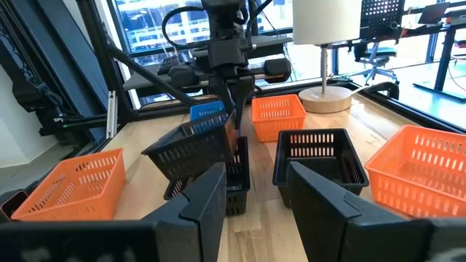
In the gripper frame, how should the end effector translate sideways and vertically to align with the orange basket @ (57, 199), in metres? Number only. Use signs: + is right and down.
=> [-0.303, 0.179]
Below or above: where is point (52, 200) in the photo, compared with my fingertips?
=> below
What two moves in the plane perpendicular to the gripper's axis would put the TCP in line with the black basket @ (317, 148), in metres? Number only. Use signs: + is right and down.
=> [0.133, 0.119]
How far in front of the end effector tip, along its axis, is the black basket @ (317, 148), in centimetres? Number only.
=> 29.0
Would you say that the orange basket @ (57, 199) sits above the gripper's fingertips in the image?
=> no
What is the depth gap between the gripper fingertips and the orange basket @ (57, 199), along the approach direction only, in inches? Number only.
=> 8.7
